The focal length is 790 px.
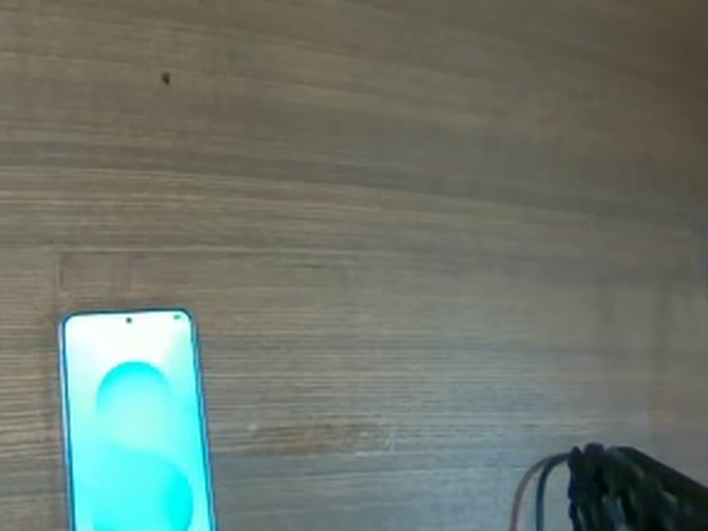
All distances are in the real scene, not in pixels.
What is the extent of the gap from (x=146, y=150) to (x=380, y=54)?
7.29 inches

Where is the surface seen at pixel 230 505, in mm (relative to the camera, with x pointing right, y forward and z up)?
(-63, 401, -121)

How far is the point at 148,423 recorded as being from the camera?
0.381 meters

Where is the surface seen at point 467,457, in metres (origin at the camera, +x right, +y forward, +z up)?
(0.063, 0.482, -0.111)

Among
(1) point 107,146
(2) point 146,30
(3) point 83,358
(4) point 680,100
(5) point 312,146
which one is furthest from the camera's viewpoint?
(4) point 680,100

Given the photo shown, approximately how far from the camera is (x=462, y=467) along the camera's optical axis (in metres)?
0.479

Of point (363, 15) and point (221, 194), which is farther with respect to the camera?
point (363, 15)

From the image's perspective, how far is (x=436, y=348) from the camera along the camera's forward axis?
490mm

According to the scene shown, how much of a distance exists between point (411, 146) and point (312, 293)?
0.424 ft

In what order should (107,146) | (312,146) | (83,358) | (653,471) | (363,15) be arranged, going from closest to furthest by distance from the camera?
1. (653,471)
2. (83,358)
3. (107,146)
4. (312,146)
5. (363,15)

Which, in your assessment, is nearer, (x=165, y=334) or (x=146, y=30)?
(x=165, y=334)

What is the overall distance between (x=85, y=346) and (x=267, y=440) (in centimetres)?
10.9

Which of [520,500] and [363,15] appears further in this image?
[363,15]

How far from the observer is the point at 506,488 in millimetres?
490

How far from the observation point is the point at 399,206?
50.2 centimetres

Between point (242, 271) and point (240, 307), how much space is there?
21 mm

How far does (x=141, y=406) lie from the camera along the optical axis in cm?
38.1

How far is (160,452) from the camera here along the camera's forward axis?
38.1cm

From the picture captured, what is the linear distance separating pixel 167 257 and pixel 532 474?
0.258 metres

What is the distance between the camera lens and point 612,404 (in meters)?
0.551

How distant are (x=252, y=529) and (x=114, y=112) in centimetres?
23.4

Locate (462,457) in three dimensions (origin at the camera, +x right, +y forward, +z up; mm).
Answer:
(61, 481, -111)

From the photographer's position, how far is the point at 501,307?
0.523m
